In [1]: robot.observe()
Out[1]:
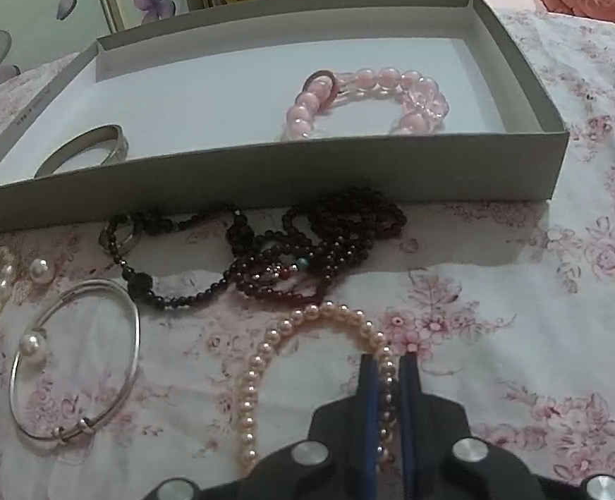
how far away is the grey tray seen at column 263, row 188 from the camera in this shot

Approx. 174 millimetres.

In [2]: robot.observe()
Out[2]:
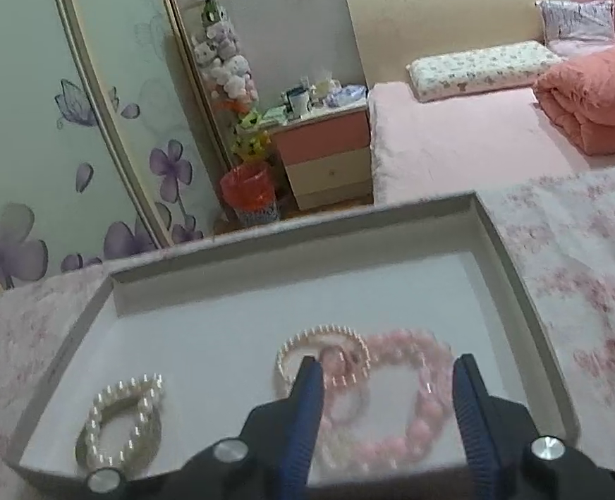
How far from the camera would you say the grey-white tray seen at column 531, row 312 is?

Approx. 188 millimetres.

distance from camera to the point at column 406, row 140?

Approx. 1375 millimetres.

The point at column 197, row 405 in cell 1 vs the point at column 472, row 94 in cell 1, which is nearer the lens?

The point at column 197, row 405 in cell 1.

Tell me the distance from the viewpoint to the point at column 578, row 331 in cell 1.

Approx. 122 millimetres.

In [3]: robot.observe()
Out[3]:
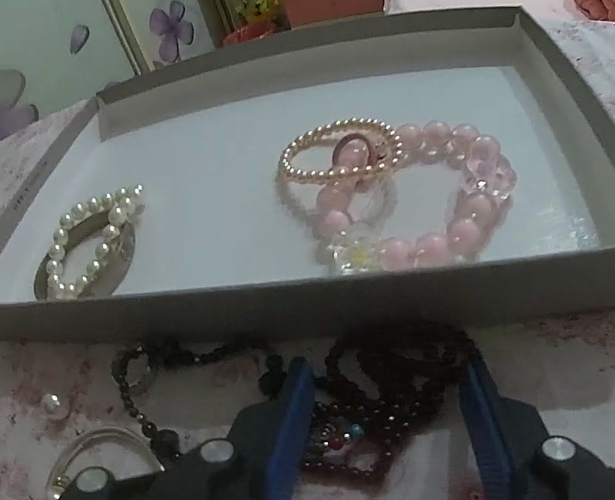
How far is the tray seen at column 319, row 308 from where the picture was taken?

Approx. 128 millimetres.

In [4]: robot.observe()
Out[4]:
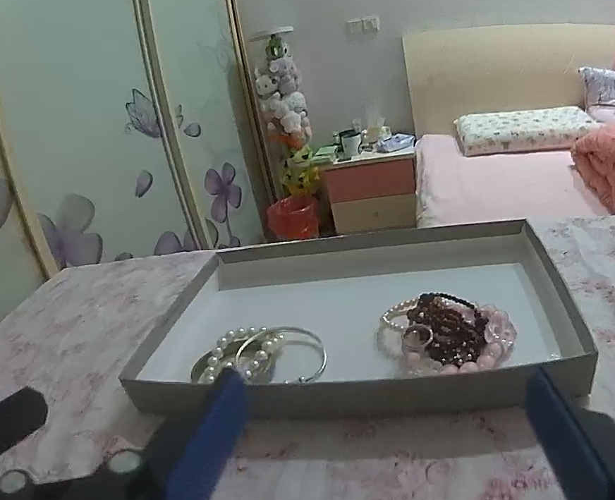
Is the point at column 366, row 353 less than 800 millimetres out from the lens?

Yes.

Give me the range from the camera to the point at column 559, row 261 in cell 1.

Approx. 142 millimetres.

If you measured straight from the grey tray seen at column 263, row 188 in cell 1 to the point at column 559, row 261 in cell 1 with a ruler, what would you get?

Approx. 119 millimetres.

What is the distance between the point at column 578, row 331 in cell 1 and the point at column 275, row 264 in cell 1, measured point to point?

Approx. 111 millimetres.

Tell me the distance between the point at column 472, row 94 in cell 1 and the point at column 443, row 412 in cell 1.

Approx. 199 millimetres.

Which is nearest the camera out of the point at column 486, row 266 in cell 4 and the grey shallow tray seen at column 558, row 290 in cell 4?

The grey shallow tray seen at column 558, row 290 in cell 4.

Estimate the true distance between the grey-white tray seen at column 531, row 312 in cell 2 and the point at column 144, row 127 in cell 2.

Approx. 1829 millimetres.

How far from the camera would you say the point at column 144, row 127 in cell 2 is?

Approx. 1726 millimetres.

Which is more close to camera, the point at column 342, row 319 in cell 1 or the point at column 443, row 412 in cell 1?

The point at column 443, row 412 in cell 1.

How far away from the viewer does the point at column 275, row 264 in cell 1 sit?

Approx. 162 millimetres.

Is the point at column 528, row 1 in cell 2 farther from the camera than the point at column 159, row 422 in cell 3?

Yes.

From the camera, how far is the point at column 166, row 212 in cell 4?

Approx. 1644 millimetres.

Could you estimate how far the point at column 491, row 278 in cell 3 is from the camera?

Approx. 109 millimetres.

